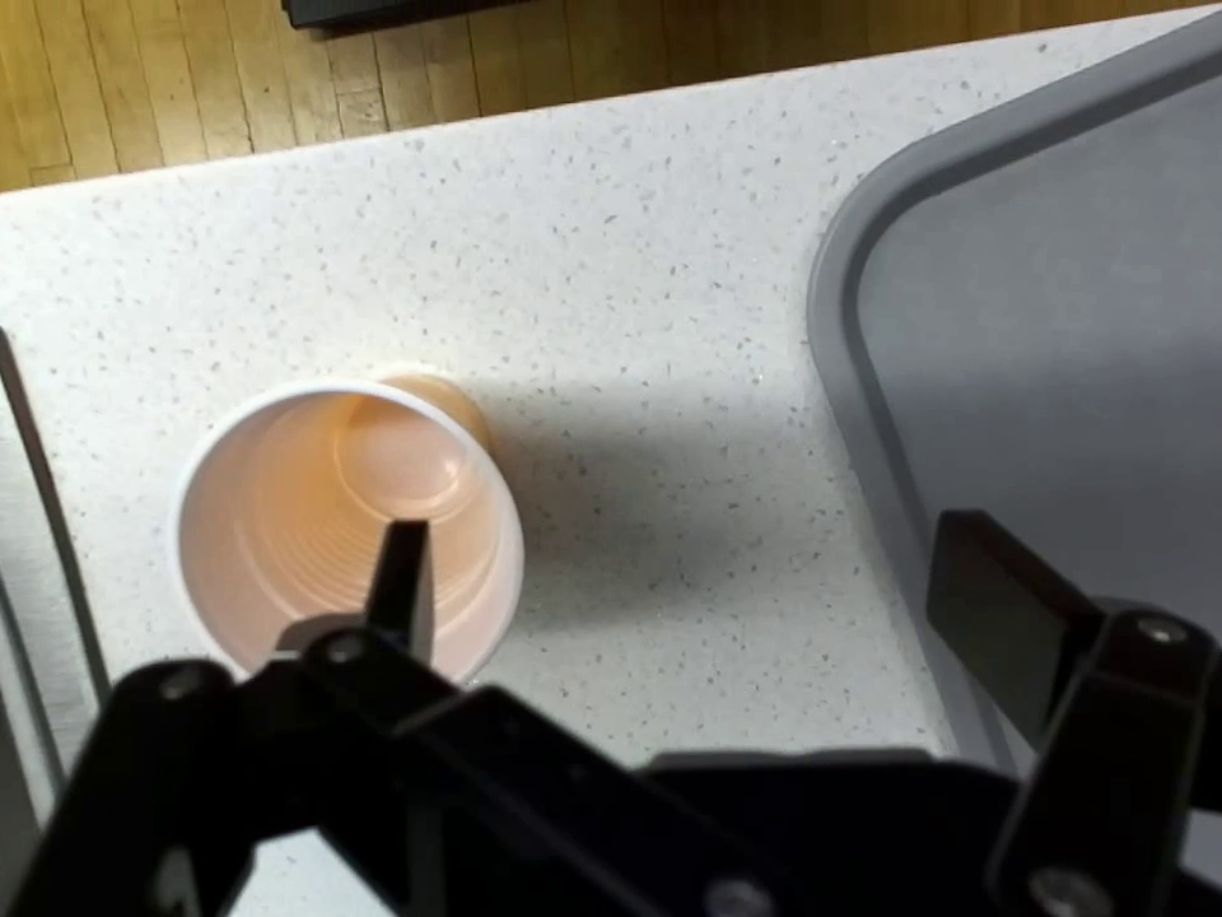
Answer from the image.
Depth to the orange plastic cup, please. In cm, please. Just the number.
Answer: 29.6
